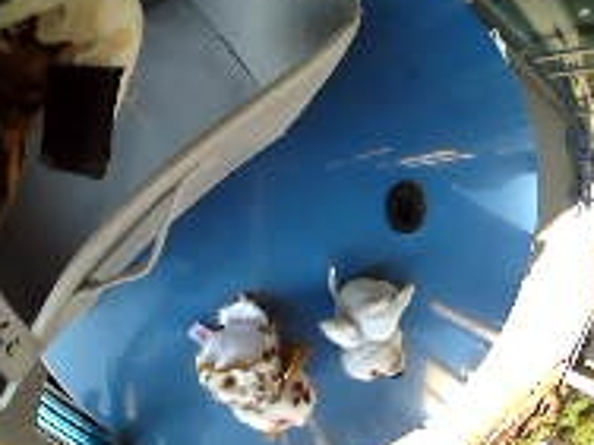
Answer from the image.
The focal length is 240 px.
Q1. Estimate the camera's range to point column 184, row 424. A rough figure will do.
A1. Approx. 24 centimeters

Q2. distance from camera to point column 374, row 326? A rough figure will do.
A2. Approx. 23 centimeters

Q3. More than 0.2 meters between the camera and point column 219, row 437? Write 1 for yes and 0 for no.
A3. 1

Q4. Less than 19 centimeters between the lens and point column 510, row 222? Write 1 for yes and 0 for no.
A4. 0

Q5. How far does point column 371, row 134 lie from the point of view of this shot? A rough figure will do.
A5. Approx. 28 centimeters

